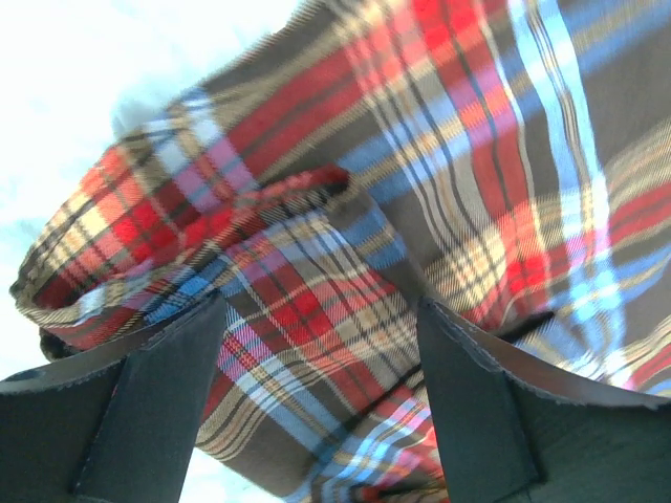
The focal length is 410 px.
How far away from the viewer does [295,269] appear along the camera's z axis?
14.0cm

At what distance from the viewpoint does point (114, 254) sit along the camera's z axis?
0.123 m

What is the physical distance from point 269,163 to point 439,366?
0.254ft

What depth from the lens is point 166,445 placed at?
102 millimetres

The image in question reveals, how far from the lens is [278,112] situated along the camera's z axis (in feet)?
0.390

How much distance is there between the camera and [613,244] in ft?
0.584

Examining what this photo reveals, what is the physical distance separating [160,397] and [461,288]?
0.372ft

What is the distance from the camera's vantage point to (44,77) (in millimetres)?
107

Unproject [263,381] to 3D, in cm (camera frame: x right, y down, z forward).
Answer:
(-2.8, 5.0, 16.0)

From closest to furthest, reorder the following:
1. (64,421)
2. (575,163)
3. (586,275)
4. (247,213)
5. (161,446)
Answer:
(64,421) < (161,446) < (247,213) < (575,163) < (586,275)

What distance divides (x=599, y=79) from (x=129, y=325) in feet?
0.577

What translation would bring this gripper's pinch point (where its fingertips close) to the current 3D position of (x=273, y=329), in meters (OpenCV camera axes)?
(-0.016, 0.010, 0.000)

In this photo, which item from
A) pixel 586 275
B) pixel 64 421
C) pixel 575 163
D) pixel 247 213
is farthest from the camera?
pixel 586 275

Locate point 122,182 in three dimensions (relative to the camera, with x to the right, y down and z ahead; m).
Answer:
(-0.061, -0.020, 0.117)

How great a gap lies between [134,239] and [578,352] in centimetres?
20.8

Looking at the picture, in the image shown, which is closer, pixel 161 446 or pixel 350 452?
pixel 161 446

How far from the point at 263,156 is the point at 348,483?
0.548 ft

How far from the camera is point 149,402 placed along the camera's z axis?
9.3cm

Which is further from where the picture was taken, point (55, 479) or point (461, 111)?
point (461, 111)

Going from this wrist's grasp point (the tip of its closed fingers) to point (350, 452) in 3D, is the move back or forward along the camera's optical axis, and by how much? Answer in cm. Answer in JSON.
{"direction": "forward", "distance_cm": 4.1}

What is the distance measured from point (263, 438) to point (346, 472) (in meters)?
0.050

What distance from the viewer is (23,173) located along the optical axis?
115 millimetres

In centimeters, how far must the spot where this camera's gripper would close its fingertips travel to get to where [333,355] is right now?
2.5

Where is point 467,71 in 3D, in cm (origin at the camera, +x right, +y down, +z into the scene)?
(4.2, -5.7, 12.8)

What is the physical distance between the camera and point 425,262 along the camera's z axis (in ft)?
0.502

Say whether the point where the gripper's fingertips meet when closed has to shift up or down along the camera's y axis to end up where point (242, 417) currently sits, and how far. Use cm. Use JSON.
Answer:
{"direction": "down", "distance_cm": 4.8}

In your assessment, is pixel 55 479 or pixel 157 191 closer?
pixel 55 479
